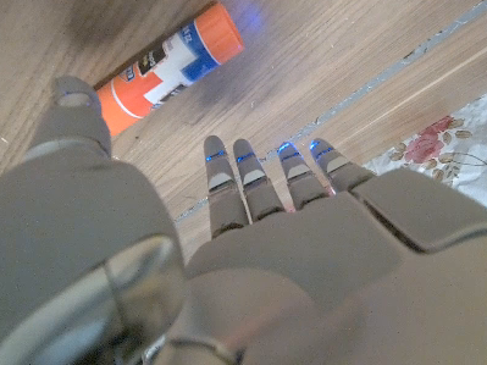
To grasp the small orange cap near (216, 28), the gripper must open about 20 mm.
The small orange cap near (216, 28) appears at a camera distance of 149 mm.
